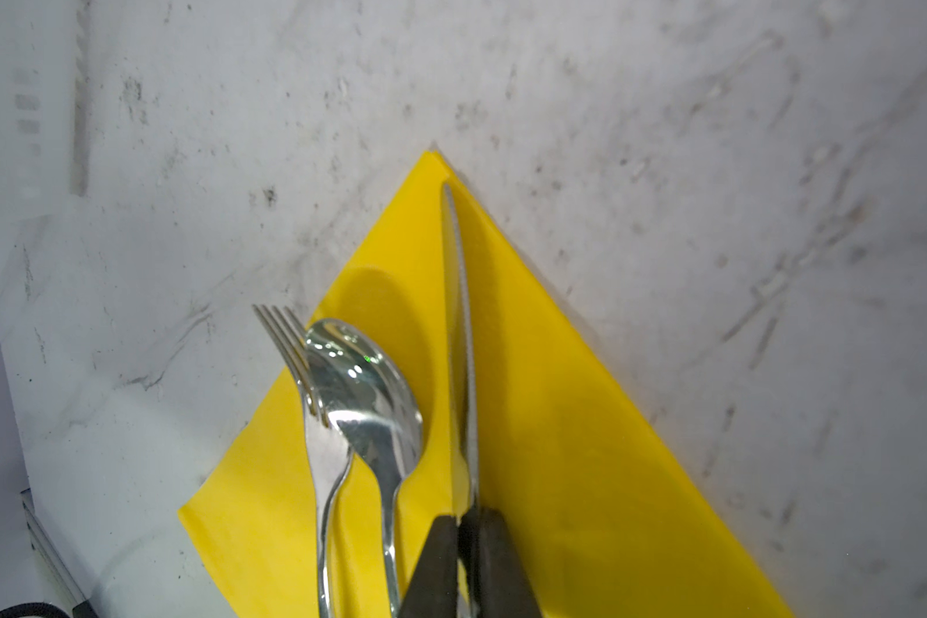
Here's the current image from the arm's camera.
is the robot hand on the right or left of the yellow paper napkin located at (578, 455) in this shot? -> left
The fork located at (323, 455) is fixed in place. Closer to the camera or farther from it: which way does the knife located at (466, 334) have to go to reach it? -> farther
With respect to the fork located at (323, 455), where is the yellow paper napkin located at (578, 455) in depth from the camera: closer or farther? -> closer
